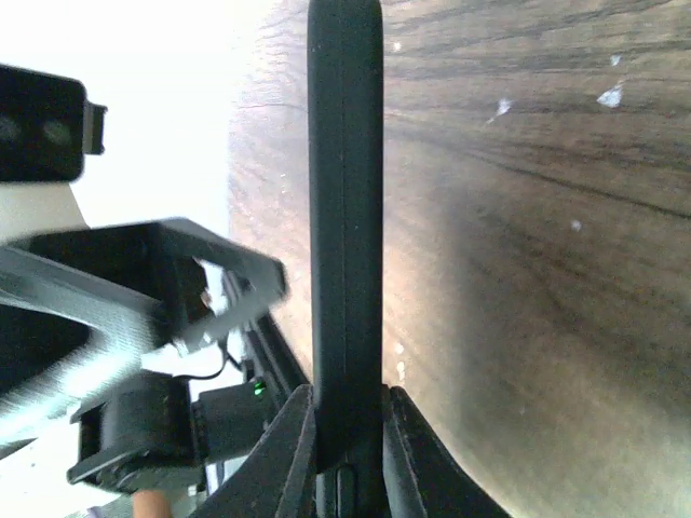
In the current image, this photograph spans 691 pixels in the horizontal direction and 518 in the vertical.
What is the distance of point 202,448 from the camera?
341 mm

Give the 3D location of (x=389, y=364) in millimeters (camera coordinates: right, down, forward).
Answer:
(22, 50, 199)

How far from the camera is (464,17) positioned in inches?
5.41

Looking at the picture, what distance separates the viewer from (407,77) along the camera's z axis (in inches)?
6.65

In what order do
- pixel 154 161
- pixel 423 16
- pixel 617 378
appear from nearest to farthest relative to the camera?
pixel 617 378, pixel 423 16, pixel 154 161

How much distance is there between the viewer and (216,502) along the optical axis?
0.052 meters

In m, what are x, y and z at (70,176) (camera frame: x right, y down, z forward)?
(-0.118, -0.036, 0.180)

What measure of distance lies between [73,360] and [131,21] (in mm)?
512

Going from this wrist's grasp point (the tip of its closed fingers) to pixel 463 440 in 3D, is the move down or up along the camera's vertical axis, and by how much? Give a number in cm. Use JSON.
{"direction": "down", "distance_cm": 3.2}

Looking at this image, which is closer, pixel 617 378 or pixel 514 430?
pixel 617 378

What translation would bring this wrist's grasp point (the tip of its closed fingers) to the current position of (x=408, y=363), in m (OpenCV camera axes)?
(0.027, 0.011, 0.089)

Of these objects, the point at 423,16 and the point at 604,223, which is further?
the point at 423,16

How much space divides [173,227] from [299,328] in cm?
15.9

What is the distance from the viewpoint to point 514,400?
0.130 m

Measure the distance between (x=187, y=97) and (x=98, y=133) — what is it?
0.379 m

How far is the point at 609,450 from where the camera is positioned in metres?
0.103

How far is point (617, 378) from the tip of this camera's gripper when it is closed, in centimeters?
6.5

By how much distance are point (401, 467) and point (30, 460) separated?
369mm

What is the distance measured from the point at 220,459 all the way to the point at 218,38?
48.4 centimetres

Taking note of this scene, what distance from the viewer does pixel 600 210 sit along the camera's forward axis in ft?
0.330

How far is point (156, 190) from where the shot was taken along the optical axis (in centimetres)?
56.7

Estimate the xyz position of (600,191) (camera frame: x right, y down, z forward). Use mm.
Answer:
(62, -16, 100)

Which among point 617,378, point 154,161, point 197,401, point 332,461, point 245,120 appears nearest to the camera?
point 332,461

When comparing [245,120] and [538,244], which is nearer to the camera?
[538,244]

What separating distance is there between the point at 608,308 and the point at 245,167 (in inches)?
15.91

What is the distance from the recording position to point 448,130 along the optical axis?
0.488ft

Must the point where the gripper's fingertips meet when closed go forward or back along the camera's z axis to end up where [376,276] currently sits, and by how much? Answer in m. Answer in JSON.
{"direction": "back", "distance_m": 0.024}
